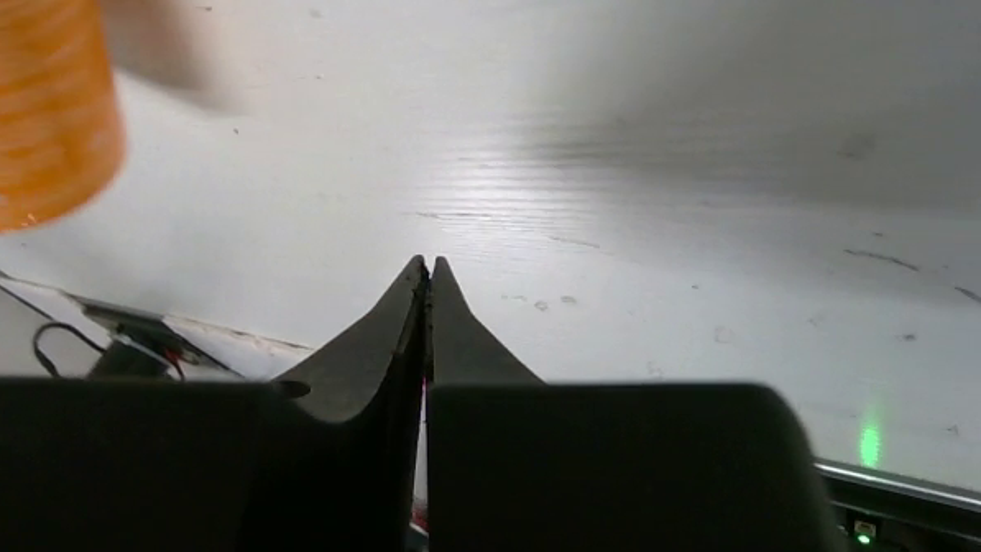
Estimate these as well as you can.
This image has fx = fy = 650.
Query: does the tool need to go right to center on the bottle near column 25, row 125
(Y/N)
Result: N.
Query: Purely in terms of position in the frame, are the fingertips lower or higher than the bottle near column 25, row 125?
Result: Lower.
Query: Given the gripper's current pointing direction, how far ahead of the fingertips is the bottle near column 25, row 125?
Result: About 32 mm.
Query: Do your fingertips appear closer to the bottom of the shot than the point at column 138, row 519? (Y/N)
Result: N.
